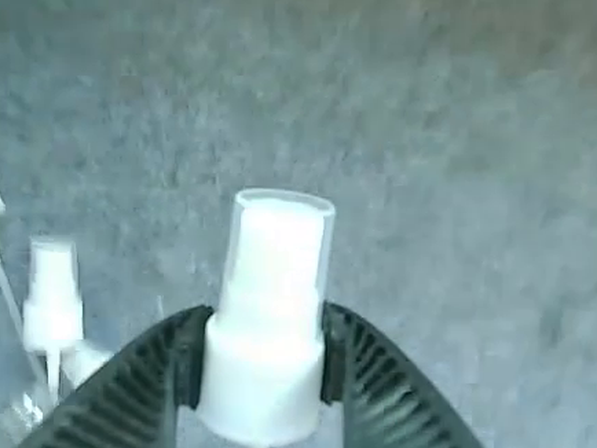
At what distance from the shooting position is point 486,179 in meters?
0.291

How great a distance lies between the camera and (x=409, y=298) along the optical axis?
0.282m

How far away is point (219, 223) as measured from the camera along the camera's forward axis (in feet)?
0.885

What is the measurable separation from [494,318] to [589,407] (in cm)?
6.1

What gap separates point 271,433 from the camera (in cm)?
11.6

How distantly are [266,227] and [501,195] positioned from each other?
204 mm

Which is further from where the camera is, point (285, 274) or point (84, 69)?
point (84, 69)

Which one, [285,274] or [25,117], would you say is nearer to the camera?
[285,274]

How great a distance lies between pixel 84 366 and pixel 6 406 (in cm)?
3.4

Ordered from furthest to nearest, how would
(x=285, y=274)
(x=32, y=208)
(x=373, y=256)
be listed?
(x=373, y=256)
(x=32, y=208)
(x=285, y=274)

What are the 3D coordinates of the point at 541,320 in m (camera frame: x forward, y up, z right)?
(0.292, -0.045, 0.113)

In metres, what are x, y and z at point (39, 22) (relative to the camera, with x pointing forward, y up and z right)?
(0.263, 0.086, -0.111)

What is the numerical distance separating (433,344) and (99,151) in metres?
0.170

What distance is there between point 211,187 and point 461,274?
0.396 feet

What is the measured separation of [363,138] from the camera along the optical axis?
0.928ft

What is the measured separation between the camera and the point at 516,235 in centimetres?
29.2

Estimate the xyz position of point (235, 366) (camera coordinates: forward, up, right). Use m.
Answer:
(0.115, -0.026, -0.012)

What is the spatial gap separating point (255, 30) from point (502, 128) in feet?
0.409

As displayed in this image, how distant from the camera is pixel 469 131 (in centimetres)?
29.1

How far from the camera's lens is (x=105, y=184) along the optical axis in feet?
0.863

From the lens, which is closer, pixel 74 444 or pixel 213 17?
pixel 74 444

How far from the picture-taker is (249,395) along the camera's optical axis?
0.115 meters

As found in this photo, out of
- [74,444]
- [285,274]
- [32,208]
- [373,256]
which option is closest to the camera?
[74,444]
